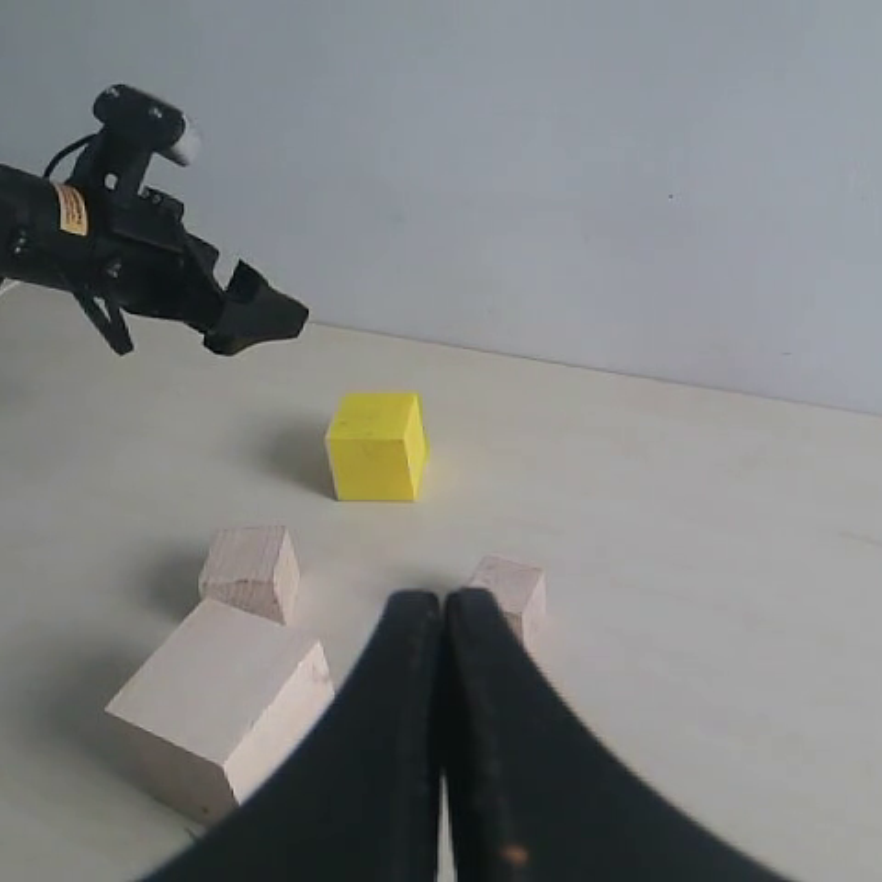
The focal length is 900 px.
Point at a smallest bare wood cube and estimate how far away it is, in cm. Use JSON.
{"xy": [252, 568], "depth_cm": 55.7}
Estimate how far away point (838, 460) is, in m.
0.656
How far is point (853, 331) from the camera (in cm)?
65.8
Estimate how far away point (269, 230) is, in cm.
84.5
